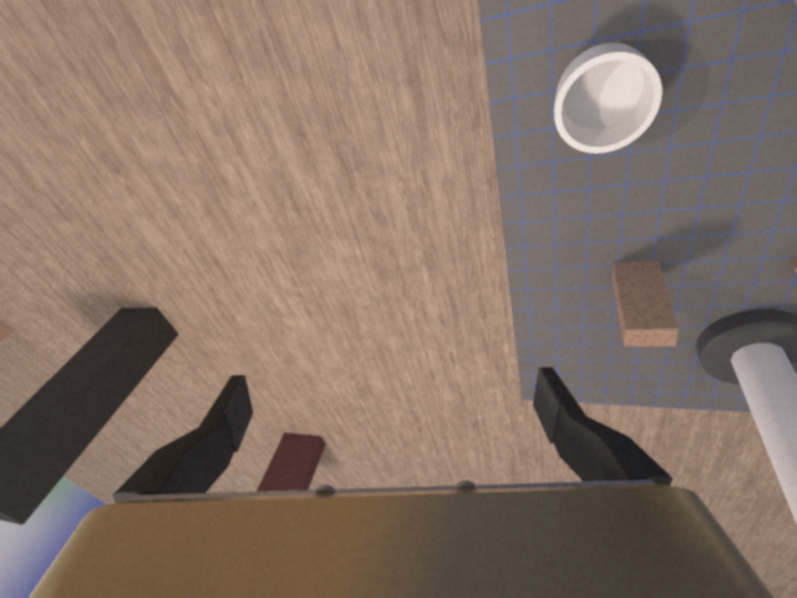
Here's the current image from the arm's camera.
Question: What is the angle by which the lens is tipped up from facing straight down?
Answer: 45°

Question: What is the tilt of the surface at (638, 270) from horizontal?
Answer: 90°

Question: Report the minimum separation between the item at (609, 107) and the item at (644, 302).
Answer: 12cm

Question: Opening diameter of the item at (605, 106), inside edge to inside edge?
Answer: 5cm

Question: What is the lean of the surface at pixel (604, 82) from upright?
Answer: 90°

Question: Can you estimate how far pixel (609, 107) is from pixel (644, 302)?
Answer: 15cm

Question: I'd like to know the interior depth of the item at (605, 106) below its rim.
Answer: 3cm

